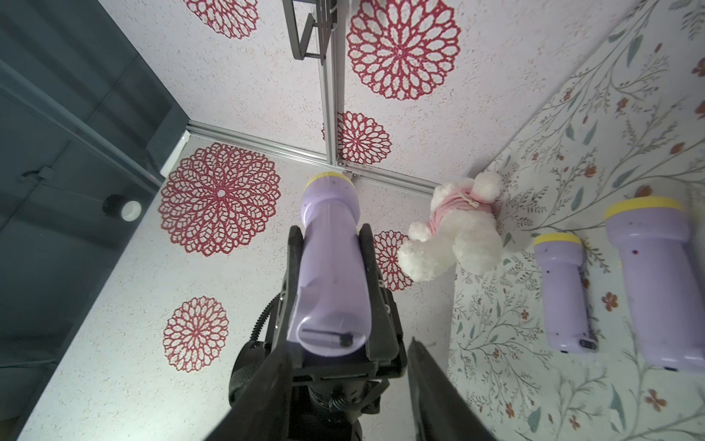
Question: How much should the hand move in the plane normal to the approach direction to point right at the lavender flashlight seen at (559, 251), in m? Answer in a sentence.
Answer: In the tool frame, pointing the fingers straight at the lavender flashlight seen at (559, 251) calls for a shift of 0.241 meters to the right and 0.073 meters down.

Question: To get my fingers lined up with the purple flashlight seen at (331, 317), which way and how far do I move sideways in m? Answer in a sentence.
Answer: Relative to the jaws, the side-to-side position of the purple flashlight seen at (331, 317) is 0.008 meters to the left.

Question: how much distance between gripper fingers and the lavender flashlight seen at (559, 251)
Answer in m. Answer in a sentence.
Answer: The straight-line distance between the gripper tips and the lavender flashlight seen at (559, 251) is 0.307 meters.

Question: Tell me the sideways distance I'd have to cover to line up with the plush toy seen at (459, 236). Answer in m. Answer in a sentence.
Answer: To be in line with the plush toy seen at (459, 236), the fingertips should slide 0.180 meters to the right.

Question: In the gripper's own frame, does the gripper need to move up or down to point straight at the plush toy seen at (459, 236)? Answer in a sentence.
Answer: For pointing at the plush toy seen at (459, 236), the required vertical shift in the tool frame is down.

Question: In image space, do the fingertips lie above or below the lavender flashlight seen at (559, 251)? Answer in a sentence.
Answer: The fingertips appear below the lavender flashlight seen at (559, 251) in the photo.

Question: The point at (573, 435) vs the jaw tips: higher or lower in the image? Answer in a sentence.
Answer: The point at (573, 435) is lower in the image.

